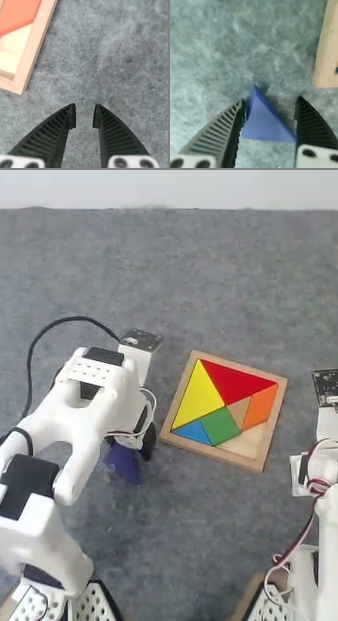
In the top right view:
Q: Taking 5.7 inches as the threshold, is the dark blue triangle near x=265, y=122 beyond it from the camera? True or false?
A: false
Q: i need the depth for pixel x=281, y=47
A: roughly 3.3 inches
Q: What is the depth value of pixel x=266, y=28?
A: roughly 3.1 inches
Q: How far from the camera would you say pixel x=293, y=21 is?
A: roughly 3.0 inches
